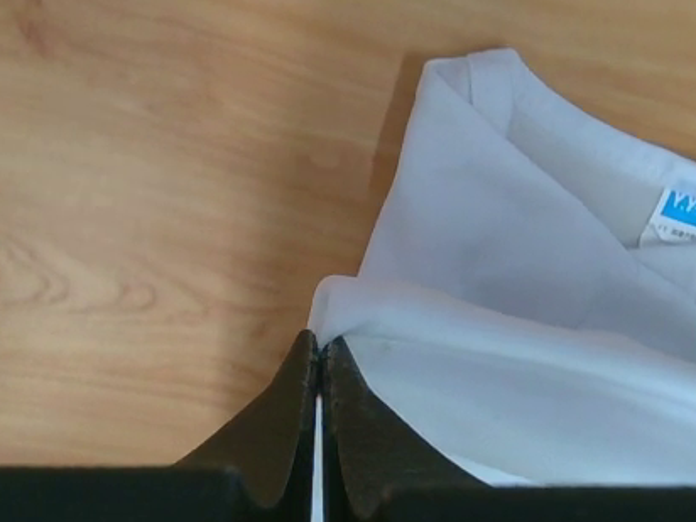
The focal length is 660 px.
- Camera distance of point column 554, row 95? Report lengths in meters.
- 0.23 m.
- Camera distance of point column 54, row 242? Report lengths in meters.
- 0.22 m.
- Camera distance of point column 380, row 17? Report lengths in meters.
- 0.22 m.
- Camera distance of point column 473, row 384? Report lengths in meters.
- 0.19 m.
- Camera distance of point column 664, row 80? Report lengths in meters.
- 0.24 m.
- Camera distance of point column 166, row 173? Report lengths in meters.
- 0.22 m.
